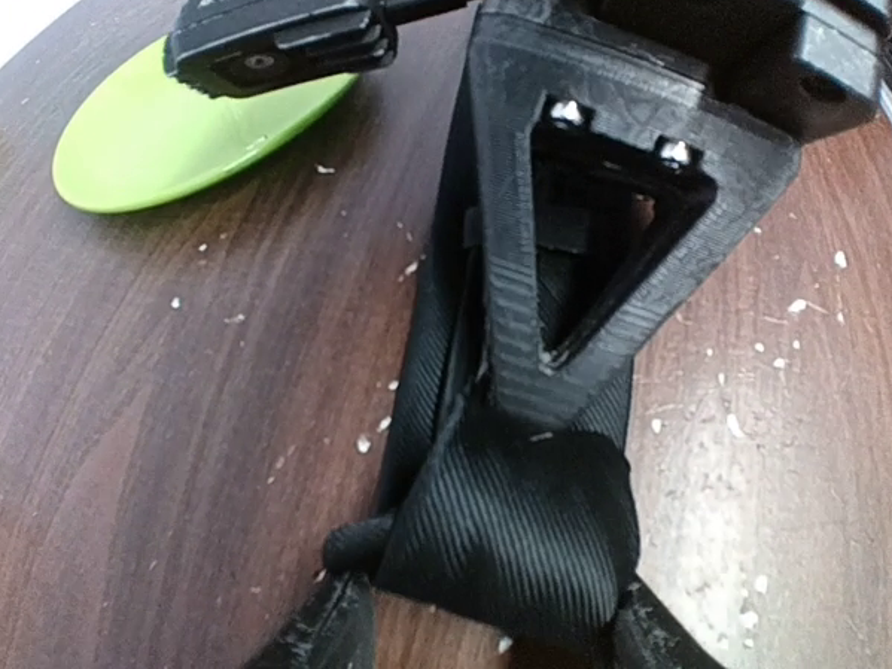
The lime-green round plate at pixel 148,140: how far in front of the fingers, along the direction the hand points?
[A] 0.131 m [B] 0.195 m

[A] 0.131 m

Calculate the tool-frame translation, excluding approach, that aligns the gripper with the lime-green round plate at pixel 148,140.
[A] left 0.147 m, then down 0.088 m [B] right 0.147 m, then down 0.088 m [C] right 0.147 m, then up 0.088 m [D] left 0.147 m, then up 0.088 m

[D] left 0.147 m, then up 0.088 m

